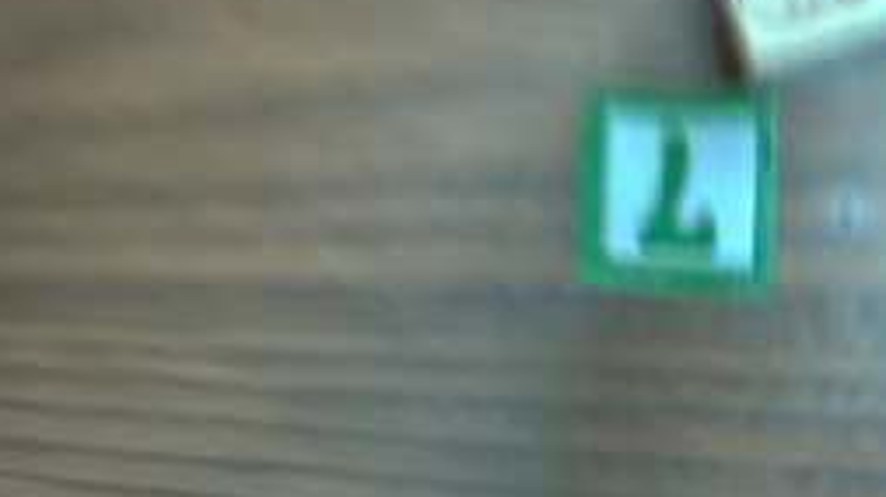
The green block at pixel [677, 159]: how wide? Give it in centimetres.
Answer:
2.8 cm
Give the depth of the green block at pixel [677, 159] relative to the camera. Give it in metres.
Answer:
0.171 m
